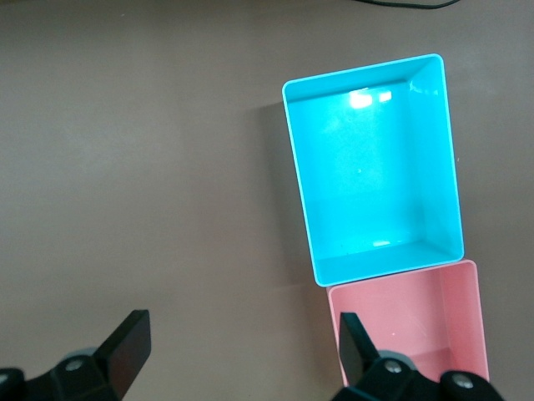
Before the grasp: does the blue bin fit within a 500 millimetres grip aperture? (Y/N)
Y
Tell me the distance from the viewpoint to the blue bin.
~581 millimetres
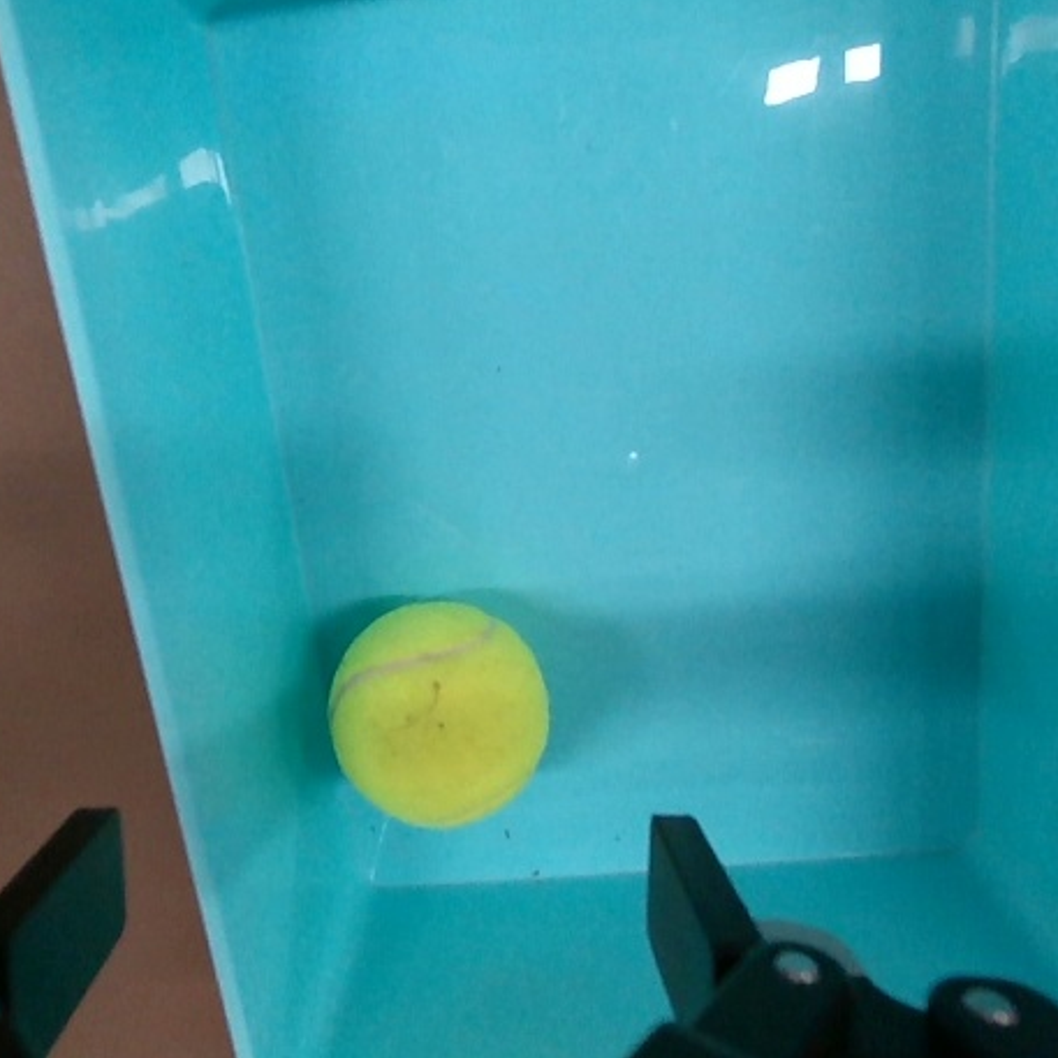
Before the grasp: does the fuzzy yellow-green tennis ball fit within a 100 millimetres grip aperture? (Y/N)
Y
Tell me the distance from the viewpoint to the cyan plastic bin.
~265 millimetres
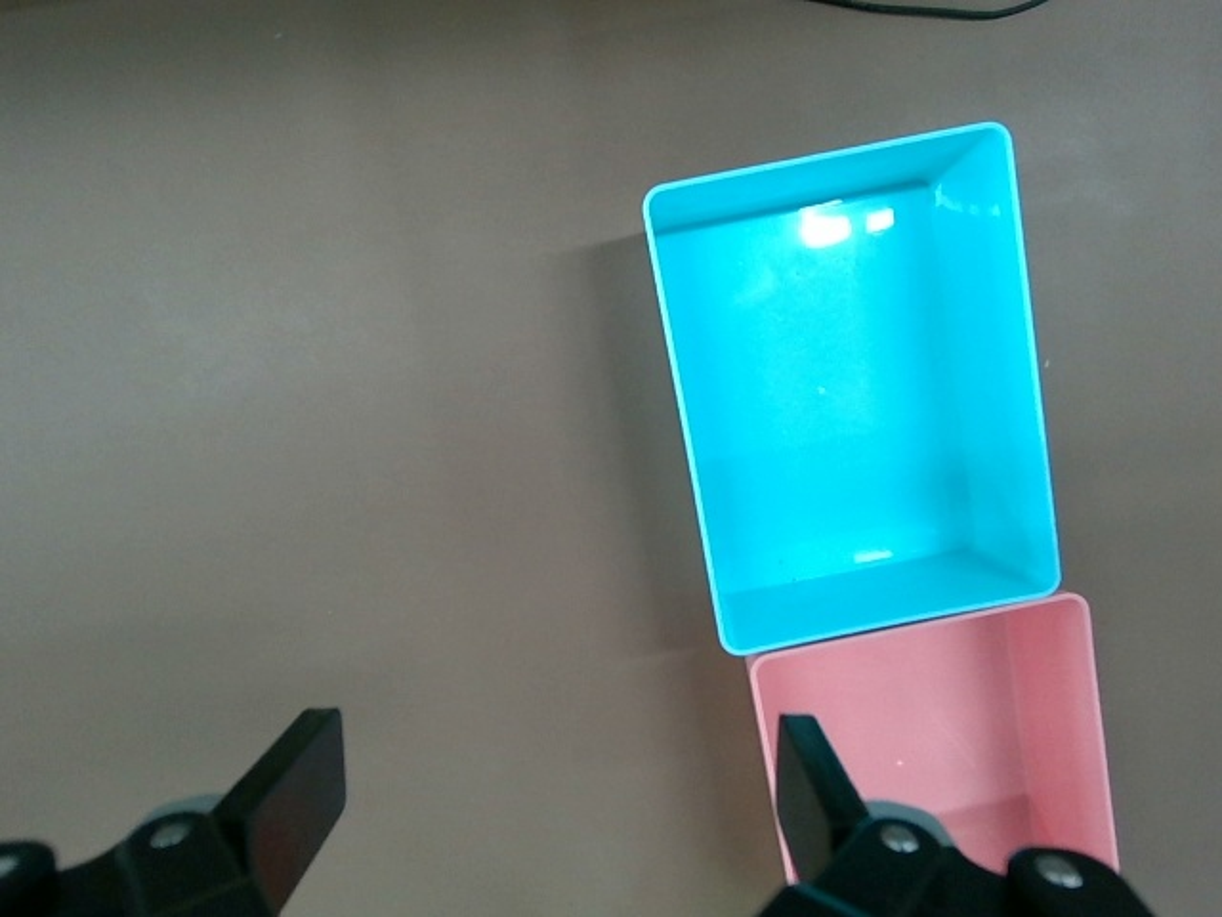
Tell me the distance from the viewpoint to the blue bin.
~581 millimetres
